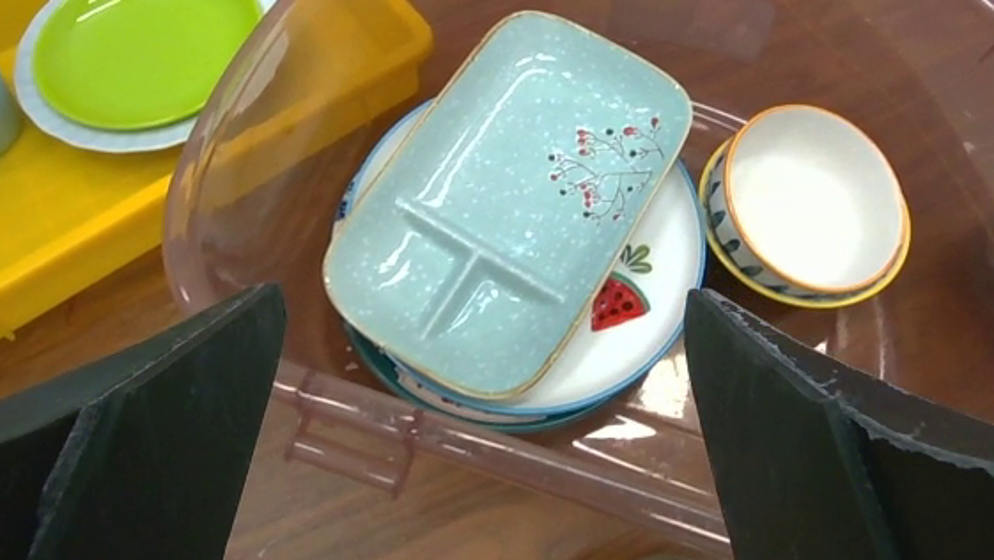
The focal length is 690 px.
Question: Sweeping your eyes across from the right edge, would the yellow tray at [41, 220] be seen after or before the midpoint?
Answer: After.

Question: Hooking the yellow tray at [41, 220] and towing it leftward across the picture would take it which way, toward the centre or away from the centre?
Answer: Away from the centre.

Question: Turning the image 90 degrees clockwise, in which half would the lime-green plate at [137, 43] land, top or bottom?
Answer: Top.

